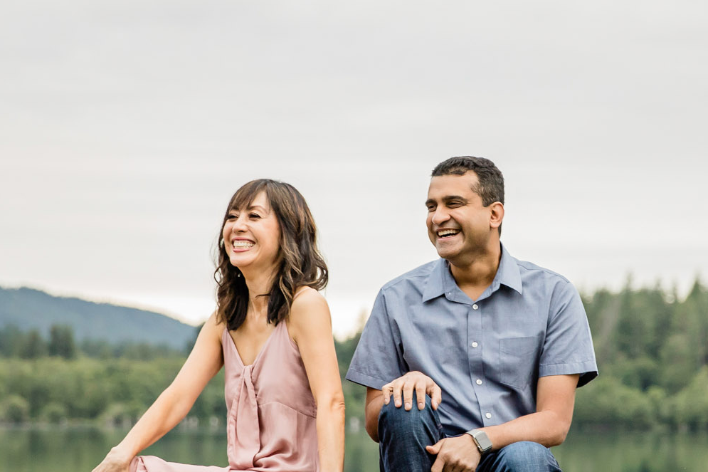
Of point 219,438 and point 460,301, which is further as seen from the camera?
point 219,438

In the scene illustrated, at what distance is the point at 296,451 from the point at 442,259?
0.98 m

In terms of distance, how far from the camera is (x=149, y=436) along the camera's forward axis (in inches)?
214

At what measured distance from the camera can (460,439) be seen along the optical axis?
470cm

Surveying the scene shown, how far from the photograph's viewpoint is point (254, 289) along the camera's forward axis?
5566 mm

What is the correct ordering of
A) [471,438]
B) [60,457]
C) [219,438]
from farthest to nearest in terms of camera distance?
[219,438] > [60,457] > [471,438]

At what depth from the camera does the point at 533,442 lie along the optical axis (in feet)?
15.7

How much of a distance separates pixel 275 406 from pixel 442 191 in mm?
1118

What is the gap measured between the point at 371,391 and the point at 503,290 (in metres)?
0.68

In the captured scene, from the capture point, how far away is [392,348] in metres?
5.20

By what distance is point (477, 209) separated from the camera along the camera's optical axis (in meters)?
5.18

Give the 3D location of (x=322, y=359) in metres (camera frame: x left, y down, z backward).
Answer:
(0.13, 0.50, -5.29)

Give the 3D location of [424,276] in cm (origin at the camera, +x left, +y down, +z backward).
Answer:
(-28, 16, -529)

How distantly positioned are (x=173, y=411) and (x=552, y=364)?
5.43 feet

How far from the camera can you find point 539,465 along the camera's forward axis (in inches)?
183

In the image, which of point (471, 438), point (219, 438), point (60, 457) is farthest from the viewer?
point (219, 438)

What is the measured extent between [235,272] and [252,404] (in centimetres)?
59

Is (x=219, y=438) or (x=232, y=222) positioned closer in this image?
(x=232, y=222)

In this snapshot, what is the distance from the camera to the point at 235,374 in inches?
216

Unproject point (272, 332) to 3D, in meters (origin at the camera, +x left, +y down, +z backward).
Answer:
(0.34, 0.40, -5.47)

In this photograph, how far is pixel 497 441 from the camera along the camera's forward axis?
4879mm

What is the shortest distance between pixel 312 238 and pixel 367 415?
3.05 feet

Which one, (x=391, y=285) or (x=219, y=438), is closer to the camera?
(x=391, y=285)
